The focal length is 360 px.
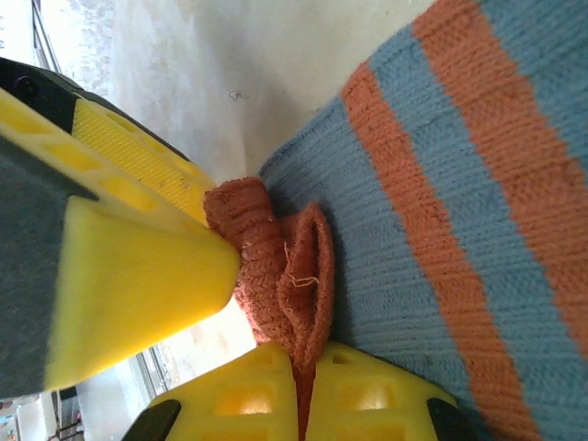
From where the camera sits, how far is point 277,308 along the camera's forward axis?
0.275 feet

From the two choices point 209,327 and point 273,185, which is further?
point 209,327

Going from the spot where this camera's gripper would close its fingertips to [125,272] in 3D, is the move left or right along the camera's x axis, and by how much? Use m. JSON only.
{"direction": "left", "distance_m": 0.030}

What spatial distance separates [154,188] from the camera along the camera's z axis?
0.11m

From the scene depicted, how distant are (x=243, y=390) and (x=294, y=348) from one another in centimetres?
1.7

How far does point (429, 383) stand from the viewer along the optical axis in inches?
2.74

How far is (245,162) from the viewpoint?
0.12 m

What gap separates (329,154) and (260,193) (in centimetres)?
2.1

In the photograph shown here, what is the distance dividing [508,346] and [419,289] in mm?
18

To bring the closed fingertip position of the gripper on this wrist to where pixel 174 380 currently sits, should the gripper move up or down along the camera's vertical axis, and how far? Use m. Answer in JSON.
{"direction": "down", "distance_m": 0.058}

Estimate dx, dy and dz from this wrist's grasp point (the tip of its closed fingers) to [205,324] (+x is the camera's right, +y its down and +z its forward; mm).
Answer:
(-42, 12, 76)

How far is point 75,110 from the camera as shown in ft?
0.35

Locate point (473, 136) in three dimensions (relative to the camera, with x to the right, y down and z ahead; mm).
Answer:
(30, -15, 60)

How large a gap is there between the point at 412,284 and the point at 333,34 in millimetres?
62

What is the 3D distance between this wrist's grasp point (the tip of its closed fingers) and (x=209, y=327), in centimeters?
8.3

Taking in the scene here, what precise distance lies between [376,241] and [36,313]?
0.06 metres

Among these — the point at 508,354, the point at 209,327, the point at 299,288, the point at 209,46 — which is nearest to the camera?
the point at 508,354

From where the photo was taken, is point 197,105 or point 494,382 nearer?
point 494,382

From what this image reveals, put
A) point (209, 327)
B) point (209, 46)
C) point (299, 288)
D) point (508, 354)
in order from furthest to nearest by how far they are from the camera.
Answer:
point (209, 327) > point (209, 46) > point (299, 288) > point (508, 354)

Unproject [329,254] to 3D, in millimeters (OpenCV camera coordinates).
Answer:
(8, 7, 80)

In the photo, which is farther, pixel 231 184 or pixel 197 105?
pixel 197 105

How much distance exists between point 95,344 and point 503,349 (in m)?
0.07

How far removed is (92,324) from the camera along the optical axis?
0.201ft

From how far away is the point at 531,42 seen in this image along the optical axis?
5.2 cm

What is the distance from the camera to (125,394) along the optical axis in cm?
32.7

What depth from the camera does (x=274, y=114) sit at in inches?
4.31

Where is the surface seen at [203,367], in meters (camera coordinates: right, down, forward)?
(-0.044, 0.070, 0.177)
